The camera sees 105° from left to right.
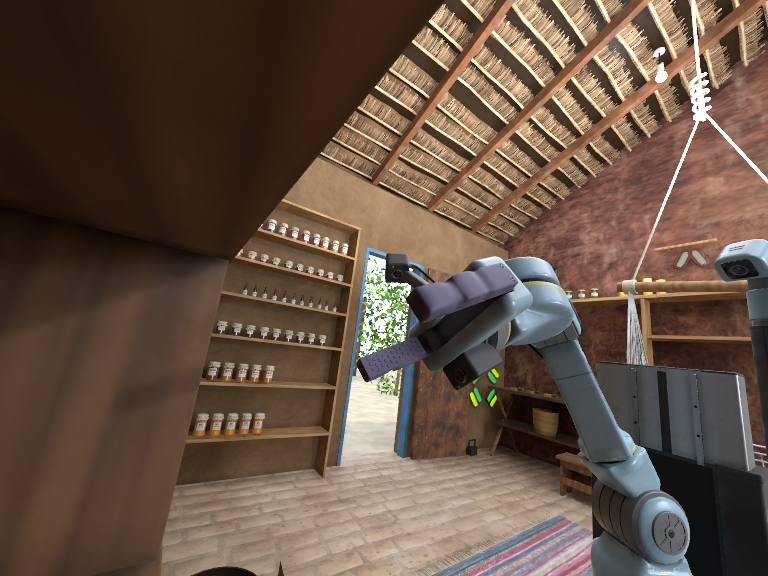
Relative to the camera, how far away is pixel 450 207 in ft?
12.964

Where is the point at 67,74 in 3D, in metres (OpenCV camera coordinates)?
(-0.098, -0.066, 0.092)

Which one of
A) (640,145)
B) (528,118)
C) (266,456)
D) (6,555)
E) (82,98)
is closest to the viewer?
(82,98)

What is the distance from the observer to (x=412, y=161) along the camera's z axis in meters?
3.274

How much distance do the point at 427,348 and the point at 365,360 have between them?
0.191ft

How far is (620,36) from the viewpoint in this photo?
252.2 centimetres

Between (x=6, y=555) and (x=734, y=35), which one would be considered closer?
(x=6, y=555)

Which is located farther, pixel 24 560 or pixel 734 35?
pixel 734 35

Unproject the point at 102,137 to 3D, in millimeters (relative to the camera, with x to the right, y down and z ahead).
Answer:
(-116, -62, 122)

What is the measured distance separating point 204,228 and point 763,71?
16.170 ft

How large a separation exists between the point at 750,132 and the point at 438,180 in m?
2.902

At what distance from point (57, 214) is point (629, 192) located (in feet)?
15.184

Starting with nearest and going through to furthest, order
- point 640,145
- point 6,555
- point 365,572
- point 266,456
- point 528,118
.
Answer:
point 6,555 < point 365,572 < point 266,456 < point 528,118 < point 640,145

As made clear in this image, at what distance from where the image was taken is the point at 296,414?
2.547 metres

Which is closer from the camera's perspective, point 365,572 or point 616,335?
point 365,572

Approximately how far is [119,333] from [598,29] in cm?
383.6

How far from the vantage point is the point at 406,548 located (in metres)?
1.681

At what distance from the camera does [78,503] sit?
229 mm

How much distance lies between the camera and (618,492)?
56.6cm

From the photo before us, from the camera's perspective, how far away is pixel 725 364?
2586 mm

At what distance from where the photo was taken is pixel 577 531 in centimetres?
207.8

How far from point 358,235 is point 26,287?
105.84 inches

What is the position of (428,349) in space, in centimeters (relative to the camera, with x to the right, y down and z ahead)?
(3.6, 5.0, 24.0)
